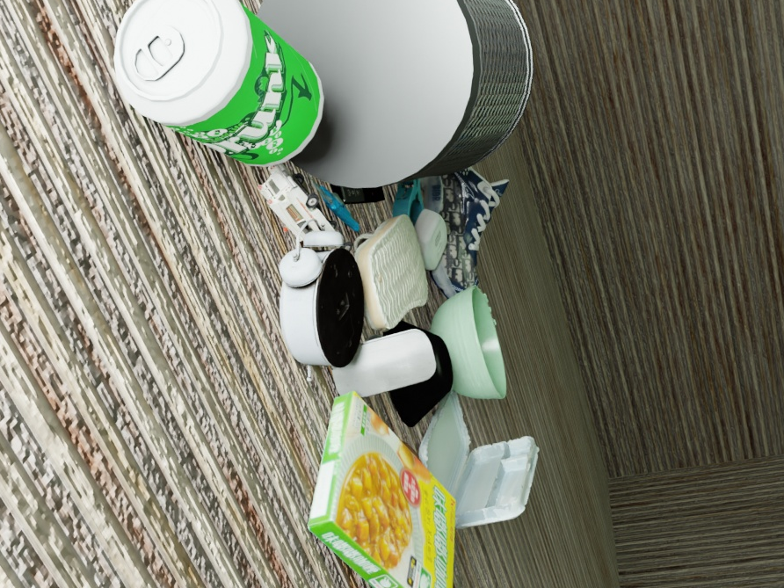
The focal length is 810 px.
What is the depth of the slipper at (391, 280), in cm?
83.0
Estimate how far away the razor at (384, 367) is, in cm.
74.6
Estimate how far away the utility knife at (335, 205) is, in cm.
72.4
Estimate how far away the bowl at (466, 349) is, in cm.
104.4
